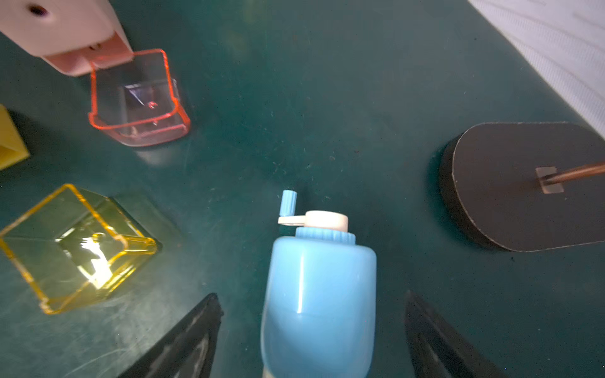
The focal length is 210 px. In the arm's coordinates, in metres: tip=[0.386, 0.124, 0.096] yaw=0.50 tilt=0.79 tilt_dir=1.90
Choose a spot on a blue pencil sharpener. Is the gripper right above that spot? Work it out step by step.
Blue pencil sharpener: pixel (321, 294)
Going straight down, the gripper lands at: (310, 305)
Offset right in the image ≈ 0.005 m
Offset up in the image ≈ 0.004 m
Image right, in the arm's axes = (cos(yaw), sin(yaw)) = (cos(0.50), sin(0.50)) = (0.878, 0.479)
Image up, in the arm's axes = (-sin(yaw), cos(yaw)) = (-0.479, 0.878)
Move = offset right × image right + offset up × image up = 0.005 × (0.878, 0.479) + 0.004 × (-0.479, 0.878) = (0.002, 0.006) m
Target = tip + move = (0.386, 0.124) + (0.002, 0.006) = (0.388, 0.130) m
Length of the move = √(0.002² + 0.006²) = 0.006 m
Lined up (within 0.02 m)? 0.006 < 0.02, so yes
